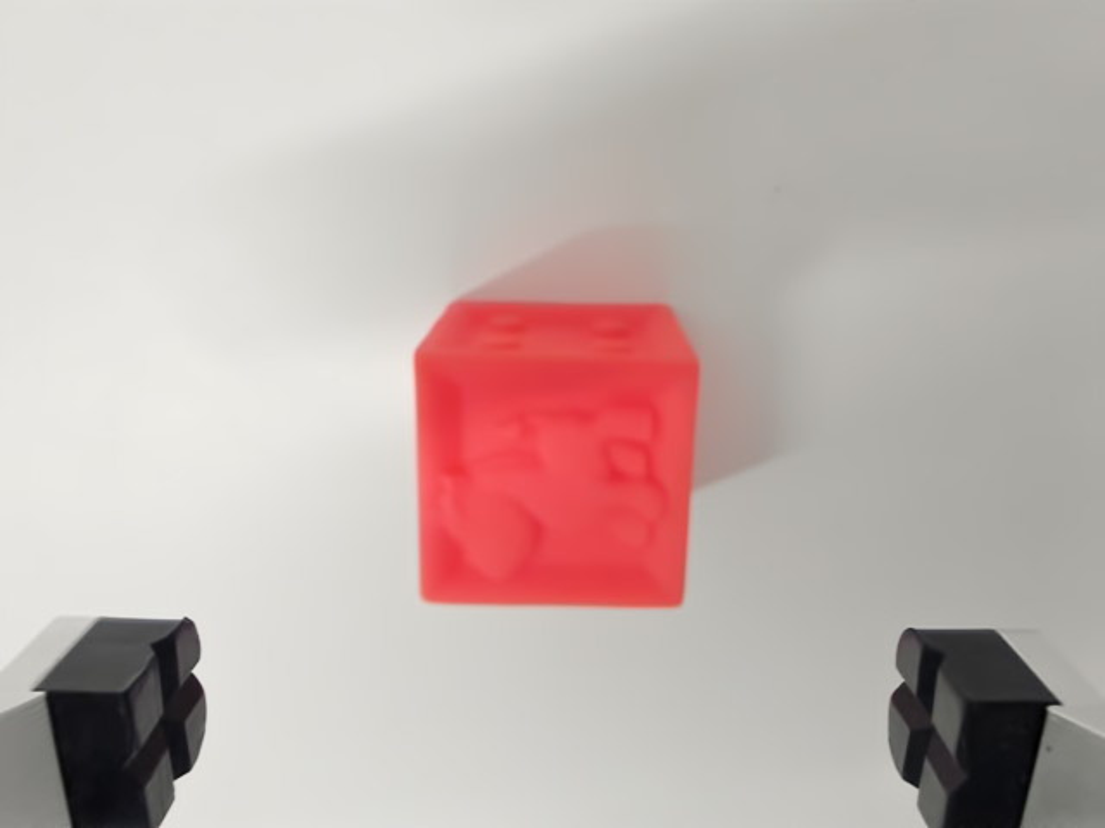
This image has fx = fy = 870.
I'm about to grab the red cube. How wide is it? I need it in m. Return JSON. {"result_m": 0.053}
